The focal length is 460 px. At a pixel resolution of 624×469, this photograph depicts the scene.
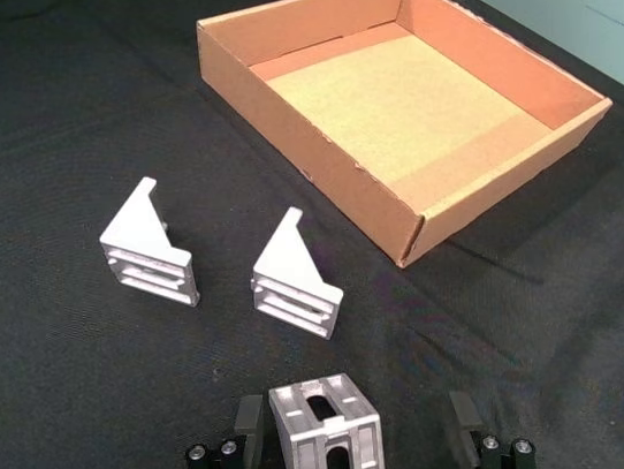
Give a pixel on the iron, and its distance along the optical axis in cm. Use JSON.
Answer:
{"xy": [325, 443], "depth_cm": 14.8}

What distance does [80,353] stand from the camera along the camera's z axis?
19.2 cm

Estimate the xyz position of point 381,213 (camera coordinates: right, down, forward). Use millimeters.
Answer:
(36, -11, 234)

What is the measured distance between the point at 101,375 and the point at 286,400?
79mm

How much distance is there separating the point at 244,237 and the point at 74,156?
0.112 metres

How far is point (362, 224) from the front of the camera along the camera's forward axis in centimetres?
25.1

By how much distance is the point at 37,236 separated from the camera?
8.87 inches

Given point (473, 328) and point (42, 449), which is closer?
point (42, 449)

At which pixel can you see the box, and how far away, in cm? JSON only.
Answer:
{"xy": [301, 134], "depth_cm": 25.7}

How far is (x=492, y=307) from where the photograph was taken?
9.26 inches

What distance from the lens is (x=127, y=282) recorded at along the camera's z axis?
0.696ft

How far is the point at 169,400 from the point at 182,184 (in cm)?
12.2

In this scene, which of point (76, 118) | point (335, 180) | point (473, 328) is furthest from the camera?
point (76, 118)

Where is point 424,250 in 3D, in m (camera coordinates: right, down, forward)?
(0.061, 0.009, 0.244)

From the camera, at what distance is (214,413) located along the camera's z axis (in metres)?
0.183

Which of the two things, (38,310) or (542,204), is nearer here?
(38,310)

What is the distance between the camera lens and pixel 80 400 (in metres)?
0.180

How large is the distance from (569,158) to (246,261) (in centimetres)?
25.0

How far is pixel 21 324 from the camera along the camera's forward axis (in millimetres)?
196
